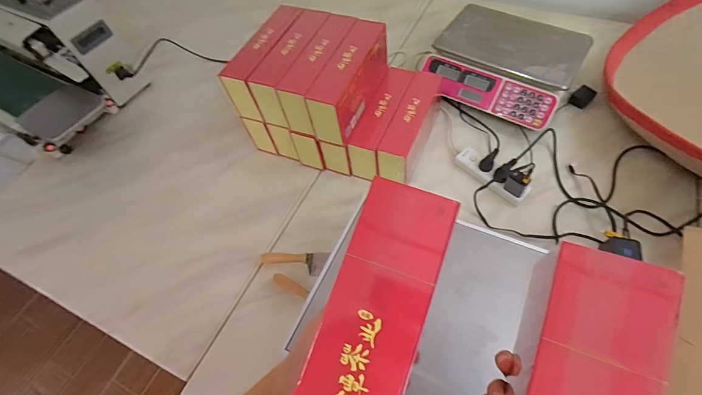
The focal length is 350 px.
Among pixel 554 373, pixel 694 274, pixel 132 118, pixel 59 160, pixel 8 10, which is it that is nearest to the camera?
pixel 554 373

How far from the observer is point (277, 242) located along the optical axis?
31.44 inches

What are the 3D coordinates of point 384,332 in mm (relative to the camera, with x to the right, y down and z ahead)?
(23, 89, 232)

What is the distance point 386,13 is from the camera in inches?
53.10

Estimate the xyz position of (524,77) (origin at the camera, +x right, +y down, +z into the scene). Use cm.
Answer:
(42.4, -29.2, 83.2)

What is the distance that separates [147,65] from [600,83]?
127.9 centimetres

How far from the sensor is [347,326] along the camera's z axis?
0.236 meters

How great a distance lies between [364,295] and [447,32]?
0.889 meters

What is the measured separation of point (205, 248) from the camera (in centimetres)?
87.2

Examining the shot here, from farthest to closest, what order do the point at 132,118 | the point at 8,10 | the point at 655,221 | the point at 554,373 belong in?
the point at 132,118 → the point at 8,10 → the point at 655,221 → the point at 554,373

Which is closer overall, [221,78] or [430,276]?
[430,276]

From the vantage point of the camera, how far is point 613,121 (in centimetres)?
82.6

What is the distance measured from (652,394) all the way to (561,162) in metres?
0.713

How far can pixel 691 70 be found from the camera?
975mm

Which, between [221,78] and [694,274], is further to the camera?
[221,78]

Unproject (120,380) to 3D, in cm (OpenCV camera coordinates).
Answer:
(-85.9, 68.5, 135.3)

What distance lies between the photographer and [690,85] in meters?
1.000

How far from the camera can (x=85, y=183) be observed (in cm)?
105.3

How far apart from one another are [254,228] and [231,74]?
37.2 centimetres

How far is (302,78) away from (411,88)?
0.875 ft

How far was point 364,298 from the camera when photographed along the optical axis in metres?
0.239

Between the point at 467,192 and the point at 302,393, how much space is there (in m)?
0.644

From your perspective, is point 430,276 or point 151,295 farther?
point 151,295
